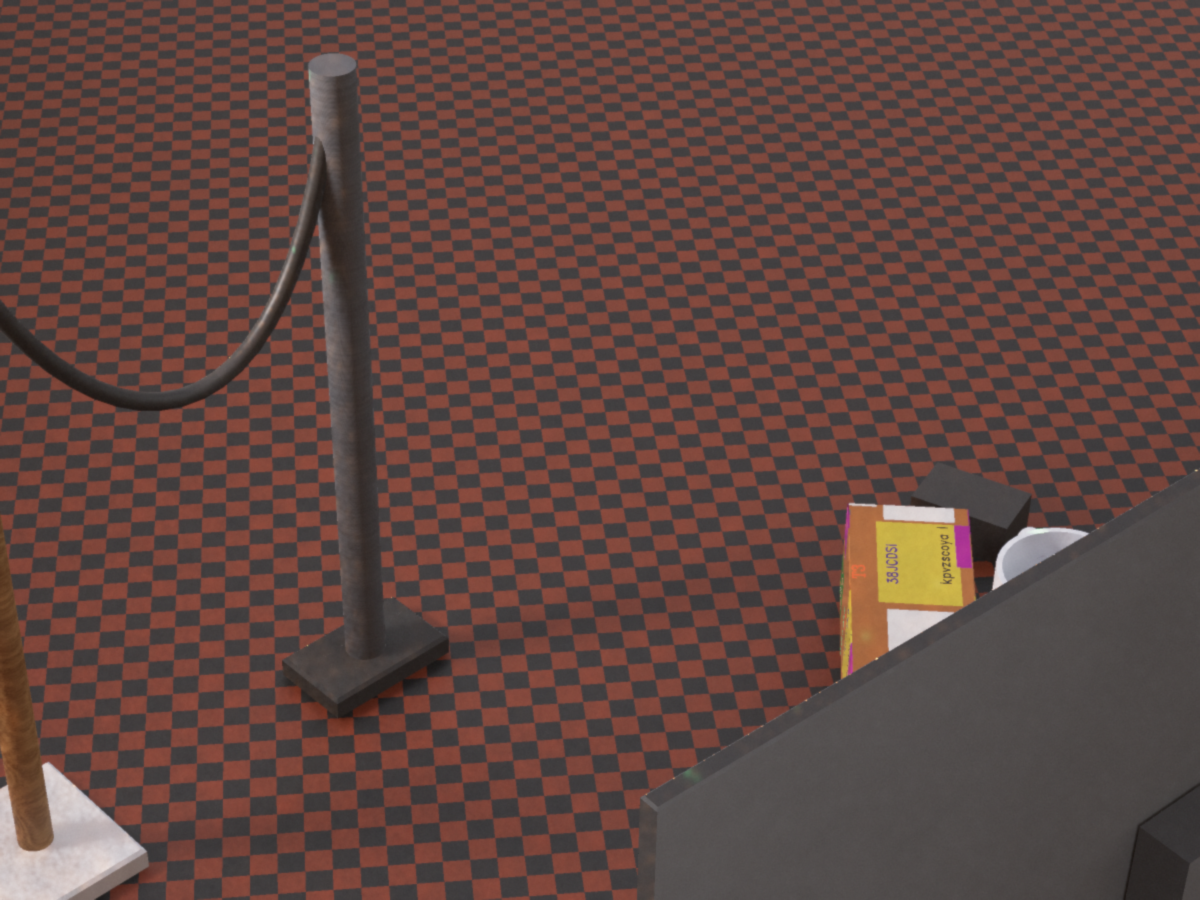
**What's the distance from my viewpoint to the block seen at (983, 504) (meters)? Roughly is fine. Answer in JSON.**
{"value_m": 1.6}

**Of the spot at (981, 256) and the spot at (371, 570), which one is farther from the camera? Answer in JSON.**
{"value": "spot at (981, 256)"}

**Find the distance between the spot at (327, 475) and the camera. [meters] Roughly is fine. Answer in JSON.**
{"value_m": 1.6}

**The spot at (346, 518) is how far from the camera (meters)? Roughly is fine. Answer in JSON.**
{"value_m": 1.4}

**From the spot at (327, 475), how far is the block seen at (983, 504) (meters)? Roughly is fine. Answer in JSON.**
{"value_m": 0.4}

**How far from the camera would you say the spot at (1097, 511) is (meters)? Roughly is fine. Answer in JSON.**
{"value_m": 1.6}

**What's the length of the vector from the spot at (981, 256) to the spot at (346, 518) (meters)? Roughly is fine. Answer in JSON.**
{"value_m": 0.6}

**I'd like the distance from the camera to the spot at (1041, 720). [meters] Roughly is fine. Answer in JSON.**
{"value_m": 0.9}

